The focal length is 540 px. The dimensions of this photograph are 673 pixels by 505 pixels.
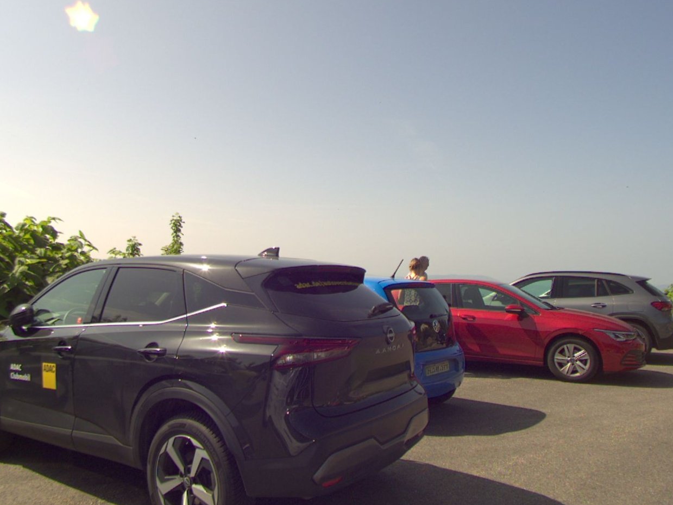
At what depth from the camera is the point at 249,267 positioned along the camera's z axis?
3.14 metres

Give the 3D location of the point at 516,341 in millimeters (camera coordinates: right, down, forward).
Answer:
(2621, 1276, 8419)

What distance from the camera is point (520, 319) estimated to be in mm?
8436

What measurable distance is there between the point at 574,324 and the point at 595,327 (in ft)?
0.90

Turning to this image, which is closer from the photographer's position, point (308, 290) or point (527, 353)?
point (308, 290)

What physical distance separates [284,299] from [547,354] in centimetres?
640

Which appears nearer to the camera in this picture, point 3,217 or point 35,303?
point 35,303

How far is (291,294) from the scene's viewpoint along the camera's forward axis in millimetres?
2995

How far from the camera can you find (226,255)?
3.34m

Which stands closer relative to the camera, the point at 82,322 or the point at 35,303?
the point at 82,322

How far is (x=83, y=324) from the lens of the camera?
3.55m

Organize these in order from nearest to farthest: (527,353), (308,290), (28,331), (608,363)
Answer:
(308,290) < (28,331) < (608,363) < (527,353)

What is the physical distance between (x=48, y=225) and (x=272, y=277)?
20.3 feet

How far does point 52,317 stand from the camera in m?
3.95

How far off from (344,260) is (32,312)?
7.78ft

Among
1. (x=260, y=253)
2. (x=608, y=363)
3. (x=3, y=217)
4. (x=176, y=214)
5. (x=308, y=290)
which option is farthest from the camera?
(x=176, y=214)

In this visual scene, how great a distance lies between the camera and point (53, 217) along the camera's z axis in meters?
7.20

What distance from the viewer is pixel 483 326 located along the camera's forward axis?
8650 mm

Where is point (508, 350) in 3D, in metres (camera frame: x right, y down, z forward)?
(2.53, 1.41, 8.48)

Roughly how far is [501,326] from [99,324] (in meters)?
6.47

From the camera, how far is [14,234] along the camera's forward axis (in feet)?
22.6

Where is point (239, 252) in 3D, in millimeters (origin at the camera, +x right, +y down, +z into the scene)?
(-710, -1, 3874)

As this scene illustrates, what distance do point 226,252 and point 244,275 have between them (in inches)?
30.6
